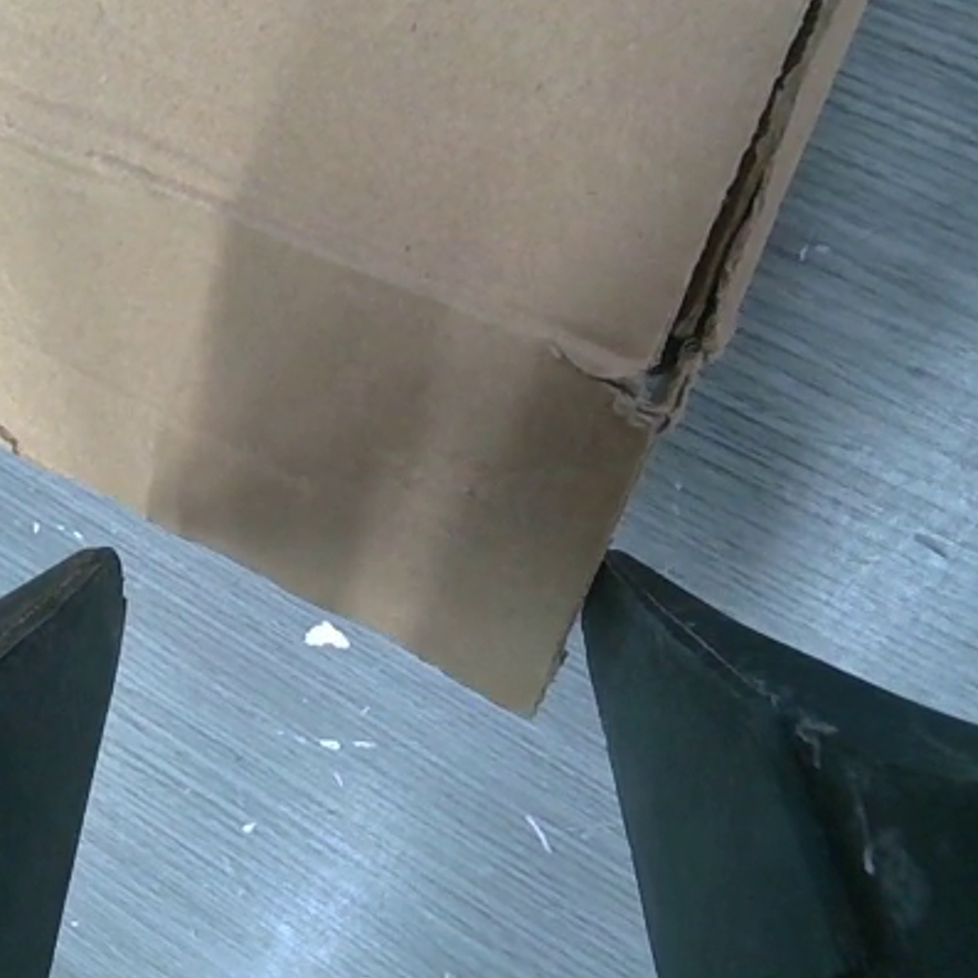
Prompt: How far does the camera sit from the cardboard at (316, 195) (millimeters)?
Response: roughly 117 mm

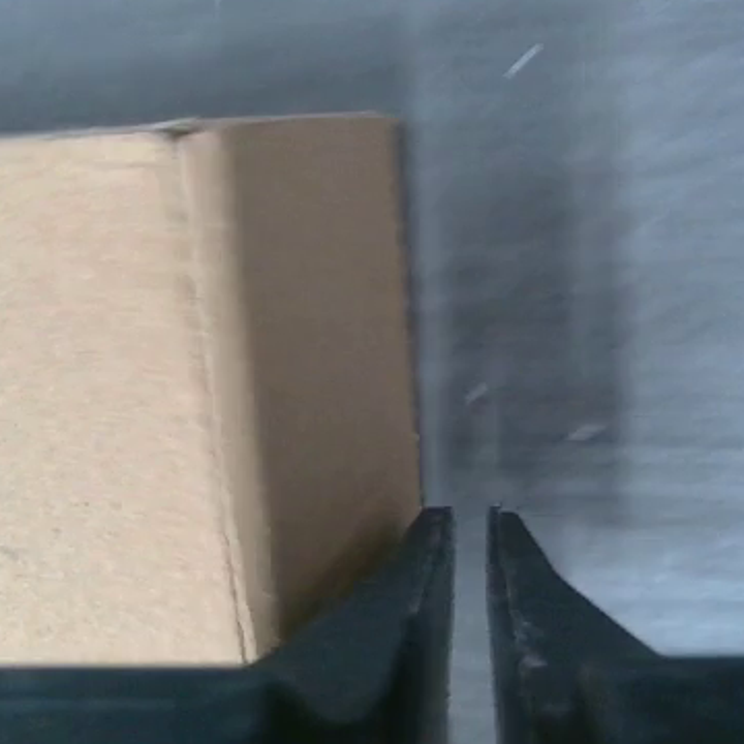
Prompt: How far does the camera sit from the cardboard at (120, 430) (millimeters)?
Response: roughly 105 mm

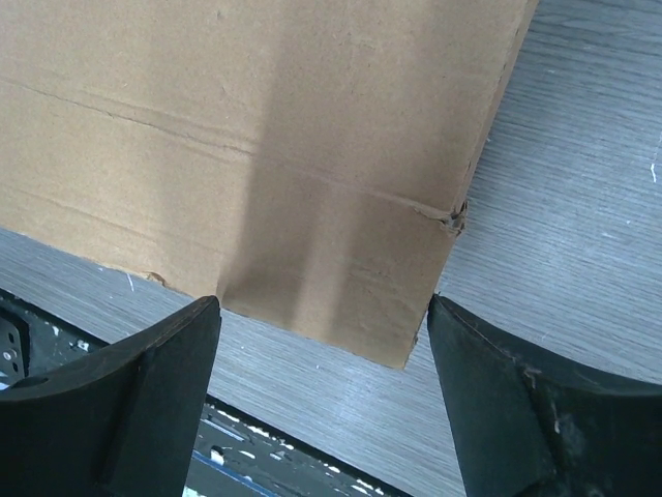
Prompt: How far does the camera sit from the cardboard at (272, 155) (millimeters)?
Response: roughly 128 mm

